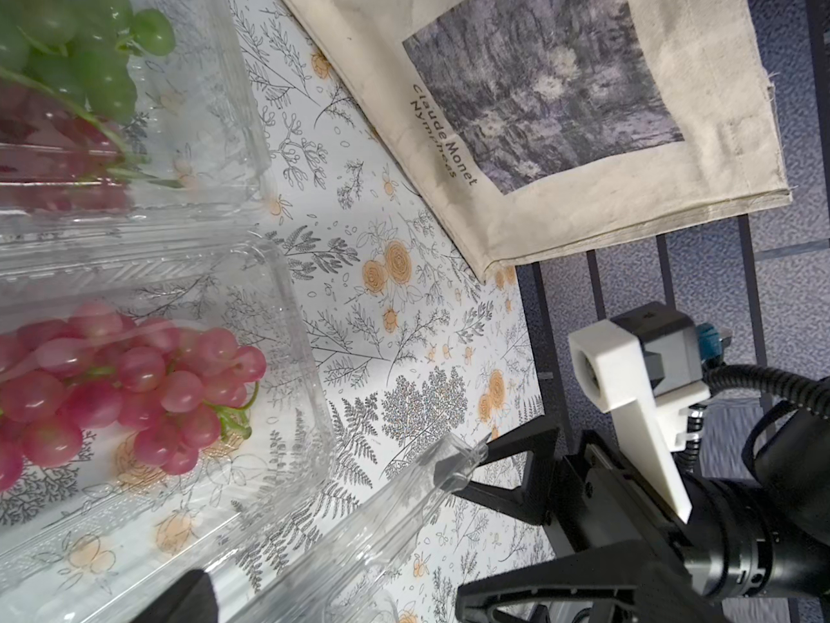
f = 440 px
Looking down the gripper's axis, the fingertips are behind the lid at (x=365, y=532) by 0.168 m.
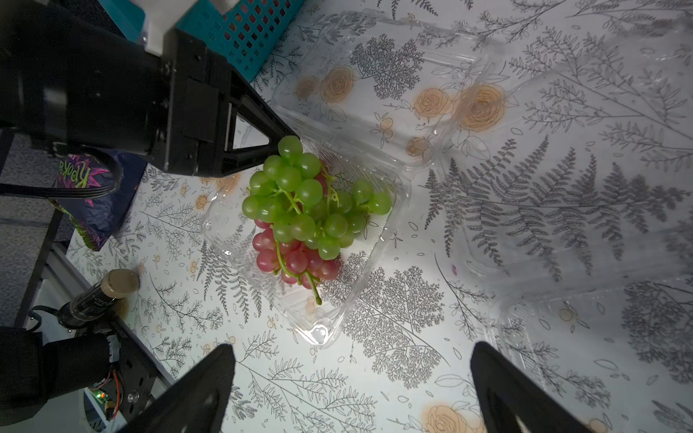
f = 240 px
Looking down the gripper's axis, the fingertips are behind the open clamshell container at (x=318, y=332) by 0.101 m.
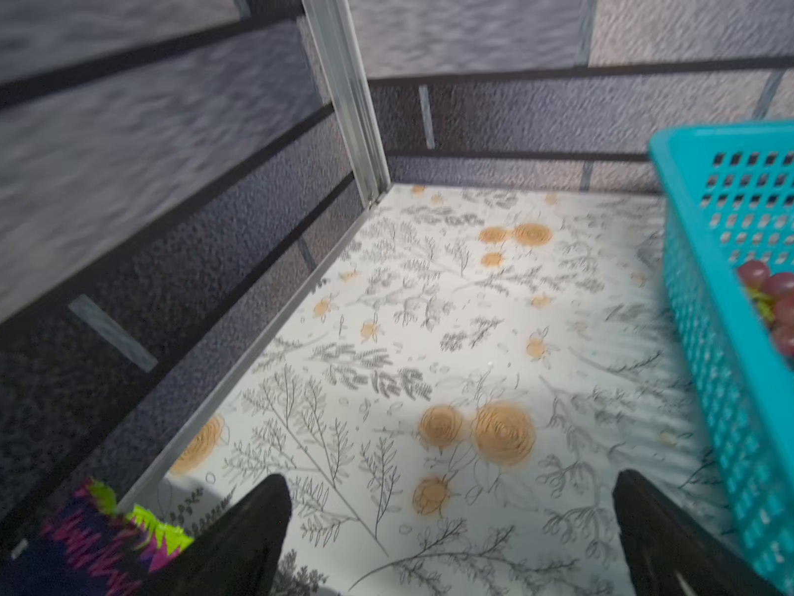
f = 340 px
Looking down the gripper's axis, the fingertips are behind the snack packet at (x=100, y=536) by 0.036 m.
